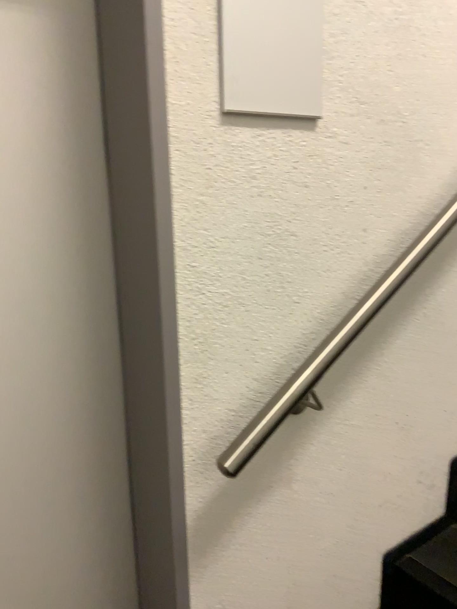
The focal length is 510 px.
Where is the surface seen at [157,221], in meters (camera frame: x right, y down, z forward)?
(-0.10, -0.11, 0.75)

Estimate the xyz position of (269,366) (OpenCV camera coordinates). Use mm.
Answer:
(75, 125, 926)

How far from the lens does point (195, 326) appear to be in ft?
2.73

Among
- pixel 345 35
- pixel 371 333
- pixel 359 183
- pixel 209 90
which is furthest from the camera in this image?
pixel 371 333

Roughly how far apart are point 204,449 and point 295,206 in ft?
1.50

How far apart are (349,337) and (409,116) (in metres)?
0.48

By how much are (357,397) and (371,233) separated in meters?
0.36

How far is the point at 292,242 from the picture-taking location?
3.08 feet

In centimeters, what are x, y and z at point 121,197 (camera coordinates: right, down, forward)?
(-17, -16, 83)

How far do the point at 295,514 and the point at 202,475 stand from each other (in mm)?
316

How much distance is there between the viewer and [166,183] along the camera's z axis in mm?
737

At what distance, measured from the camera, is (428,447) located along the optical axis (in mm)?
1274

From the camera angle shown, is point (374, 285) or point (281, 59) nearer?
point (281, 59)

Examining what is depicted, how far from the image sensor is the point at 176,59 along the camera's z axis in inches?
28.8

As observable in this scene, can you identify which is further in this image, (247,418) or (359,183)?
(359,183)

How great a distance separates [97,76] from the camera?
0.80 metres

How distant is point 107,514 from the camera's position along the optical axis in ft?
3.15

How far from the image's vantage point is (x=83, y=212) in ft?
2.72

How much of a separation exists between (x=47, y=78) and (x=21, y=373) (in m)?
0.46

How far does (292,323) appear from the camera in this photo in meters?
0.96

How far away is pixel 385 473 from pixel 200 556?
1.75 ft

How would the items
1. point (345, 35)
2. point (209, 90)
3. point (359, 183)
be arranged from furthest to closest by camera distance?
point (359, 183), point (345, 35), point (209, 90)

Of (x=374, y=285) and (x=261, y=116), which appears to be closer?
(x=261, y=116)
